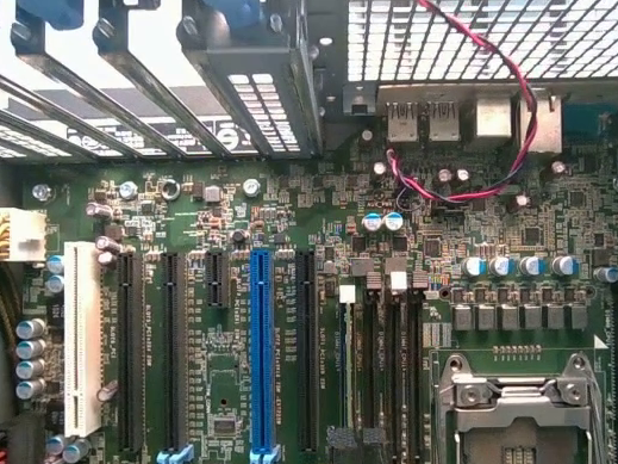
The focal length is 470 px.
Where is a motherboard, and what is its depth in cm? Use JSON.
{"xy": [244, 314], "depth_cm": 22.1}
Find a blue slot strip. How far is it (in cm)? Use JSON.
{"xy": [266, 452], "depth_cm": 20.9}
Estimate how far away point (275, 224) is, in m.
0.221
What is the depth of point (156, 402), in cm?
22.0
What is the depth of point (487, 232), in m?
0.219
